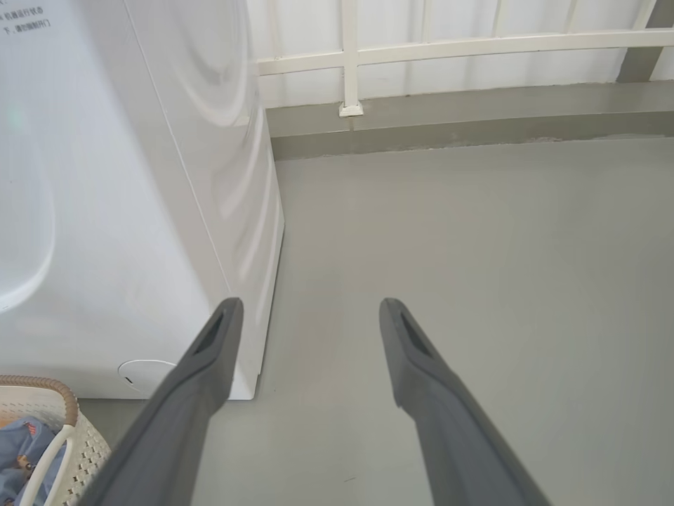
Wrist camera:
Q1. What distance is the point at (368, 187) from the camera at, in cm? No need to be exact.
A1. approximately 87 centimetres

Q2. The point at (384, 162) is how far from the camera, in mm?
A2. approximately 959 millimetres

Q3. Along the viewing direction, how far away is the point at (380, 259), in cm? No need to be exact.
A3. approximately 68 centimetres

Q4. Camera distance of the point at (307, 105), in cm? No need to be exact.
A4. approximately 104 centimetres

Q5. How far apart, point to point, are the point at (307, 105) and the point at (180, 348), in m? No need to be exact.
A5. approximately 0.88 metres

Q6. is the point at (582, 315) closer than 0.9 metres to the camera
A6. yes

